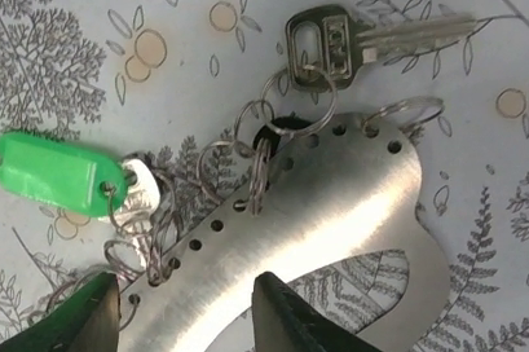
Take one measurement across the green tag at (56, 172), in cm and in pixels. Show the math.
Physical size ≈ 2.1 cm
Edge pixels: (47, 204), (65, 144)
Size in the image = √((65 - 47)² + (204 - 144)²) = 63 px
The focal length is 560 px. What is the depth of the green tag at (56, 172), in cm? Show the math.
Depth = focal length × physical size / size in the image = 560 × 2.1 / 63 = 18.7 cm
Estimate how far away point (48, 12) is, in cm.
17.4
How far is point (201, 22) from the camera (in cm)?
16.8
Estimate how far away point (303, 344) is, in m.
0.093
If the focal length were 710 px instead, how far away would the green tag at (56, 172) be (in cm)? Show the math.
Depth = focal length × physical size / size in the image = 710 × 2.1 / 63 = 23.7 cm
